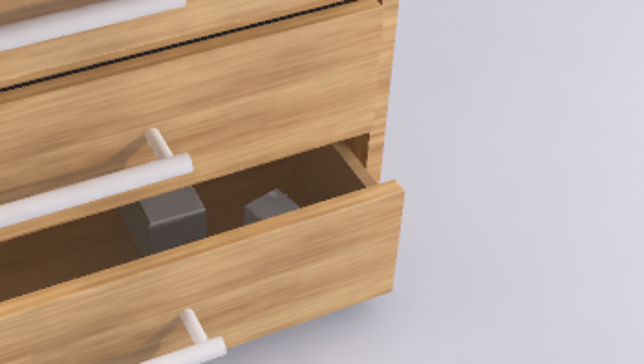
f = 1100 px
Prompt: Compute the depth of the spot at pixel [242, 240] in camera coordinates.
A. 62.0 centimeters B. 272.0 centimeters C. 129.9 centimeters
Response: A.

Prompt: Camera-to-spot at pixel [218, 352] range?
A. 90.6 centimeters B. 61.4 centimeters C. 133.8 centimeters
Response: B.

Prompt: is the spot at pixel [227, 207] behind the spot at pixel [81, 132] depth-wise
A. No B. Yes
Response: B.

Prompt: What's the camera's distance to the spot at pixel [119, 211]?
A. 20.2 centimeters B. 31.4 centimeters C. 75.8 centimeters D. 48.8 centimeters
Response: C.

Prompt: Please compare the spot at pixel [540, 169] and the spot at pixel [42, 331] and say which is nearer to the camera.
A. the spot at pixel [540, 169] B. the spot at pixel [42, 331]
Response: B.

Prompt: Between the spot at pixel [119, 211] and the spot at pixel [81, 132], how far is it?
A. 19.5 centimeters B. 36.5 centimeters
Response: A.

